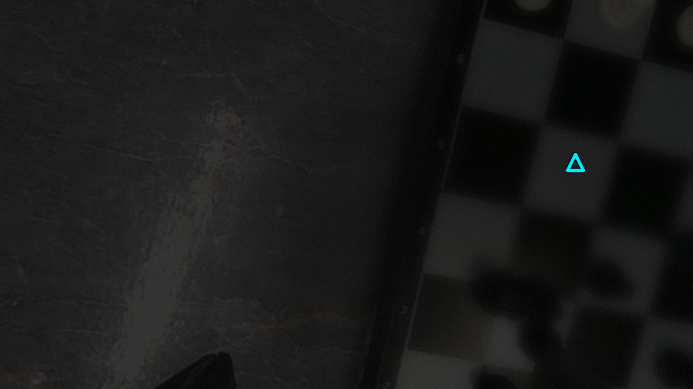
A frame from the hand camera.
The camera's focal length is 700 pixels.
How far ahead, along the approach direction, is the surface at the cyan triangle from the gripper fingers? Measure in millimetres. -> The along-axis distance from the fingertips to the surface at the cyan triangle works out to 126mm.
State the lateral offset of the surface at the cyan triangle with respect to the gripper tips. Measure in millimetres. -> The left/right gap between the gripper fingers and the surface at the cyan triangle measures 73mm right.
